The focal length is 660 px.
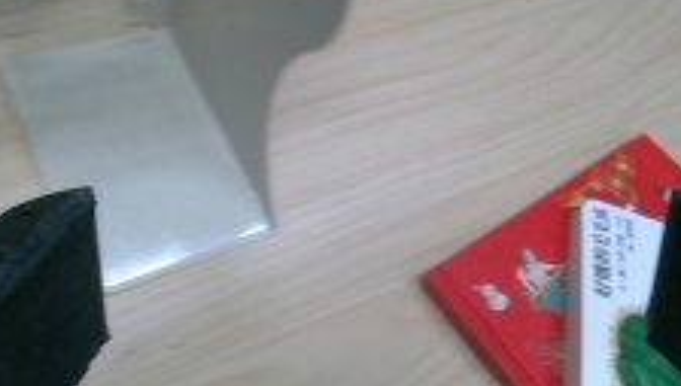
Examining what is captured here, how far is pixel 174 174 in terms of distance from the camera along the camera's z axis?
11.93 inches

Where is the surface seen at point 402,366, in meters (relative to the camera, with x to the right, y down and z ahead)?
(0.026, 0.073, 0.279)

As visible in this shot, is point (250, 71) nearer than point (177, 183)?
Yes

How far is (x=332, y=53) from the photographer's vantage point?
1.224ft

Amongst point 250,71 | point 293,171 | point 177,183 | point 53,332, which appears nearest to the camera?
point 53,332

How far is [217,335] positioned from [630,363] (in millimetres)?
170

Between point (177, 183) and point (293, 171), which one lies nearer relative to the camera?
point (177, 183)

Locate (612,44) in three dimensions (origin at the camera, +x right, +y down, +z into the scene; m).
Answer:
(0.179, -0.099, 0.438)

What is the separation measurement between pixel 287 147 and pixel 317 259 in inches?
2.50

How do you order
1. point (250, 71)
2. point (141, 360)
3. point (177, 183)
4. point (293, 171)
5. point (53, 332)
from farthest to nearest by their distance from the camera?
point (293, 171) > point (177, 183) > point (250, 71) > point (141, 360) > point (53, 332)

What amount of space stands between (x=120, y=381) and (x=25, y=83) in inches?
6.10

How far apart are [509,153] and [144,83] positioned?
196mm

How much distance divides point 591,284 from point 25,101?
27.3 cm

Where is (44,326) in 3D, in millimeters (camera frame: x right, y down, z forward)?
(-34, 15, 75)

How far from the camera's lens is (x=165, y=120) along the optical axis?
1.046ft

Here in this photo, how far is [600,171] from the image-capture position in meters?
0.355

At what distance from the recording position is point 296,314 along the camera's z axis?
0.281 m

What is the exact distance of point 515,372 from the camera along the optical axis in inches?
10.99

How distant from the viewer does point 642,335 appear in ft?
0.939

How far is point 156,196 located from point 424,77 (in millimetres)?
169

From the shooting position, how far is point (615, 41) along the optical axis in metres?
0.440

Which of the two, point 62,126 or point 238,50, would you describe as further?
point 62,126

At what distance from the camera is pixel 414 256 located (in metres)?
0.311
